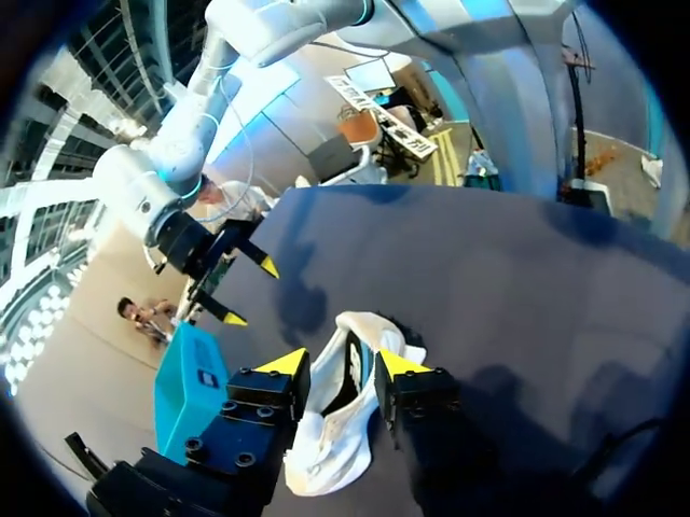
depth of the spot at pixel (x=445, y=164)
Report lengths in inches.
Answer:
63.6
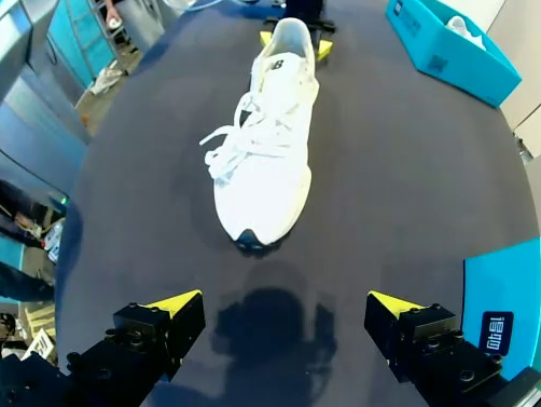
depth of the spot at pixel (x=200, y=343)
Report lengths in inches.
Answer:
8.5
